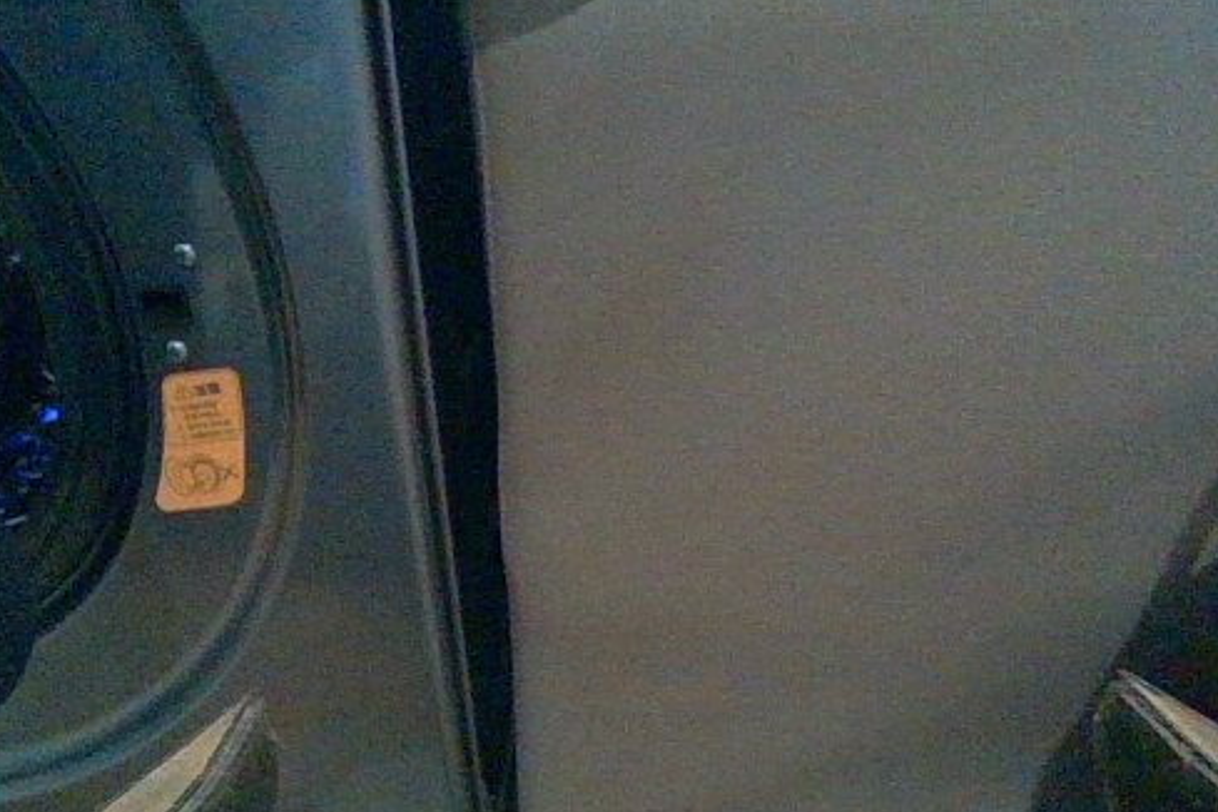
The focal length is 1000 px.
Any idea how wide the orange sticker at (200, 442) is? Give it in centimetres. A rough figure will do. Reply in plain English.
For the orange sticker at (200, 442), the width is 3 centimetres.
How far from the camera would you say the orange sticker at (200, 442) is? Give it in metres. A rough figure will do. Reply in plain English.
The orange sticker at (200, 442) has a depth from the camera of 0.41 metres.
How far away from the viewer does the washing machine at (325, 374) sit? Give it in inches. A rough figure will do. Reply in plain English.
The range from the camera to the washing machine at (325, 374) is 15 inches.
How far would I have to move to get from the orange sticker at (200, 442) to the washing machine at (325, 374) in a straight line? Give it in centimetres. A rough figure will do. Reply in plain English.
The vector from the orange sticker at (200, 442) to the washing machine at (325, 374) has a length of 6 centimetres.
